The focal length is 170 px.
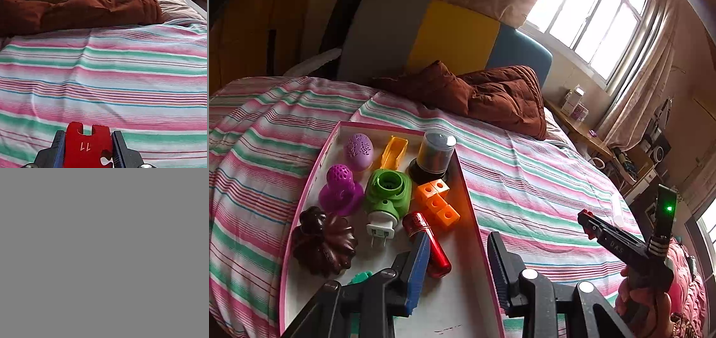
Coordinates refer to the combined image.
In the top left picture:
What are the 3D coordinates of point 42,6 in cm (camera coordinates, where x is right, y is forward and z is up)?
(-15.4, 40.0, 20.5)

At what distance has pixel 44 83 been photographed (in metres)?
0.265

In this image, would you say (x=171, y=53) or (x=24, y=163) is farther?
(x=171, y=53)

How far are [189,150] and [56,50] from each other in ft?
0.974

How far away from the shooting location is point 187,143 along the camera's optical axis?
184 millimetres

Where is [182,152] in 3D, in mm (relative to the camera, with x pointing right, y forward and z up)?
(94, 175, -78)

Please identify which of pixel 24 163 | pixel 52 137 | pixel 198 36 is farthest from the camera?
pixel 198 36

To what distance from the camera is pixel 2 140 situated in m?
0.181

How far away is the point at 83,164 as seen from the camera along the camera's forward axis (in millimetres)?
97

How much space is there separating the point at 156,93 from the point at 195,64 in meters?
0.127

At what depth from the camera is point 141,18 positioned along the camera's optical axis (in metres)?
0.421

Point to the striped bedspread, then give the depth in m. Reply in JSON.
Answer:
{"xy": [145, 76], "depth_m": 0.278}

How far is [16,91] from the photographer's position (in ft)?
0.817

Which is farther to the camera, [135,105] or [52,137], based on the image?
[135,105]

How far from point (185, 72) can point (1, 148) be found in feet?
1.015

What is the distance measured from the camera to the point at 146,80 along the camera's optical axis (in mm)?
271

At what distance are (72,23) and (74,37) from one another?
1.88 inches

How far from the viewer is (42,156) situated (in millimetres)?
84
